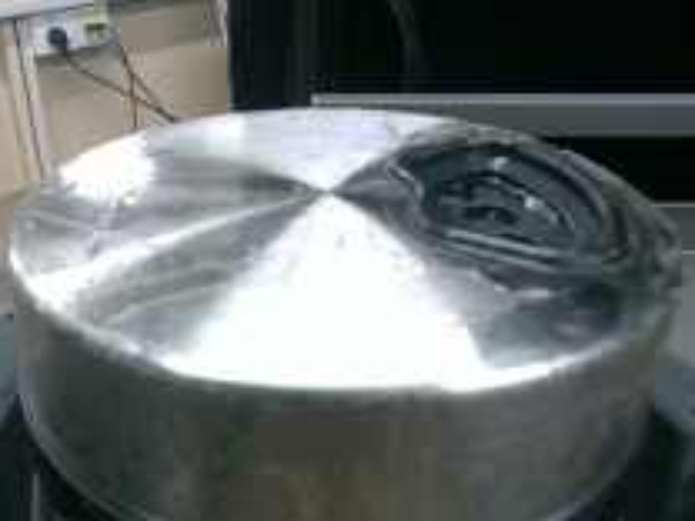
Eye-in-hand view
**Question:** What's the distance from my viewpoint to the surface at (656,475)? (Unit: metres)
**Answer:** Its depth is about 0.080 m.

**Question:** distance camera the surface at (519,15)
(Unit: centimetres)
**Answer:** Somewhere near 123.0 cm.

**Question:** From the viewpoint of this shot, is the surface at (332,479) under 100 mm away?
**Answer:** yes

